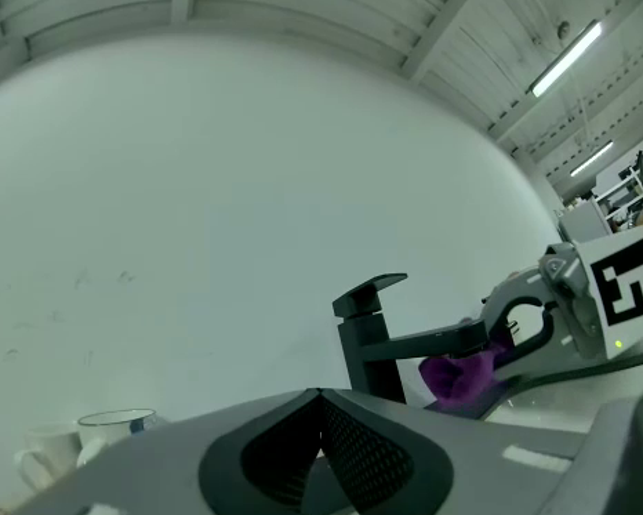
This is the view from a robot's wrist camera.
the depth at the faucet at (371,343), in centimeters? 19.5 cm
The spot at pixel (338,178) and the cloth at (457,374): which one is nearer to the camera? The cloth at (457,374)
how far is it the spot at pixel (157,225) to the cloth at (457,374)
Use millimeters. 411 mm
